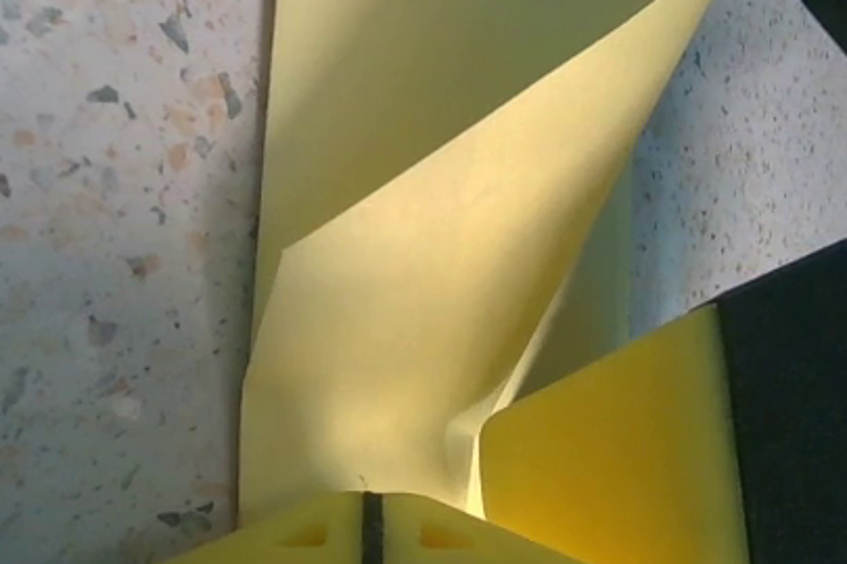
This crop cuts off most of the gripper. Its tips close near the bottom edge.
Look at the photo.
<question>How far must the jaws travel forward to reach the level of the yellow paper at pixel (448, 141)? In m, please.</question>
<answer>Something like 0.029 metres.</answer>
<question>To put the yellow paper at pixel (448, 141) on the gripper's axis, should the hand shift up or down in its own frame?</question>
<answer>Move the gripper up.</answer>
